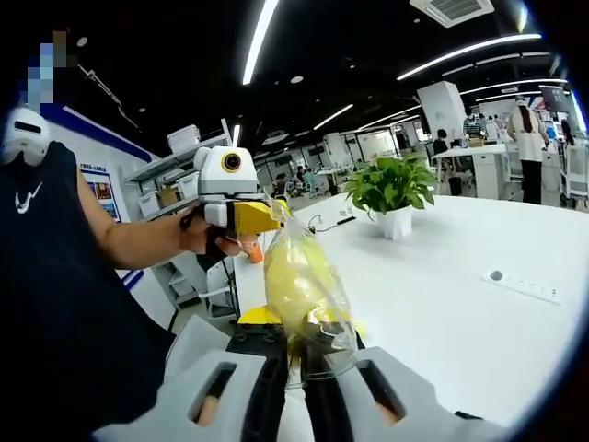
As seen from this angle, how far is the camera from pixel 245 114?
3.77 m

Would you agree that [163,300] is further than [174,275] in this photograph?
No

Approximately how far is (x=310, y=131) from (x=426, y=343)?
627.2 centimetres

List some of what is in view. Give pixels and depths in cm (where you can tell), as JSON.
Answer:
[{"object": "small inset socket", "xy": [519, 284]}, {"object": "clear plastic bag", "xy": [298, 290]}, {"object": "potted plant", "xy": [391, 198], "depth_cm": 57.8}, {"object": "large white table", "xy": [460, 313]}]

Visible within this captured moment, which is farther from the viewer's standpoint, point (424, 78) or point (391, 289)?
point (424, 78)

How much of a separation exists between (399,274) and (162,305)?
249.4cm

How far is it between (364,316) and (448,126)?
5.76m

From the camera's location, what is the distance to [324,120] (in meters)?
5.43

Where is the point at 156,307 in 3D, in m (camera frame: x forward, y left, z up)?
(1.644, 1.618, -1.044)

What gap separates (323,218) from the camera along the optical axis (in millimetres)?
1289

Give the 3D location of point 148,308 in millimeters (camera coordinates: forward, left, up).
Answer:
(1485, 1609, -990)

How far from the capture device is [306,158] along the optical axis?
19.528ft

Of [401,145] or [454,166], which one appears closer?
[454,166]

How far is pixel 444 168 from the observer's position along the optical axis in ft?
9.83

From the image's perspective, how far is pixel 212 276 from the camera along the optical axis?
48.39 inches

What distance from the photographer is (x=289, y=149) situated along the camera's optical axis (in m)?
5.86

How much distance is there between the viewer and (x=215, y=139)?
1.93 metres

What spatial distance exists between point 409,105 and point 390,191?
6117 millimetres
